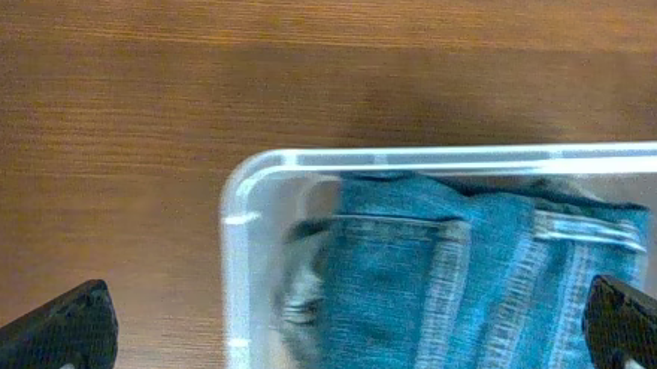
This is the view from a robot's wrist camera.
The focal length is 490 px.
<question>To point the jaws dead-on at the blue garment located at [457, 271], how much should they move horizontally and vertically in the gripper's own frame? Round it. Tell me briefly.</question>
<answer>You'd move 5 cm to the right and 9 cm down.</answer>
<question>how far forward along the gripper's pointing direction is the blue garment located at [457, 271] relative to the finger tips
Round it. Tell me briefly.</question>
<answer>11 cm from the fingertips.</answer>
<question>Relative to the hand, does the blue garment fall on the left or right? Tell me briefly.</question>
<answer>right</answer>
